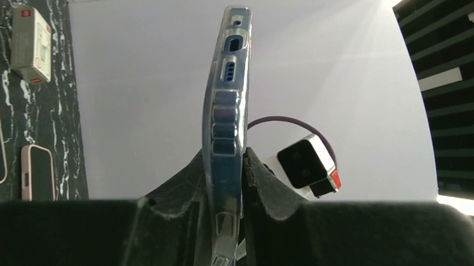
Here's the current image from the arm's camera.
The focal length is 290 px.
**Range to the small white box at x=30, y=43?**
43.5 centimetres.

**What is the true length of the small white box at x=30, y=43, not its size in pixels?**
12.4 centimetres.

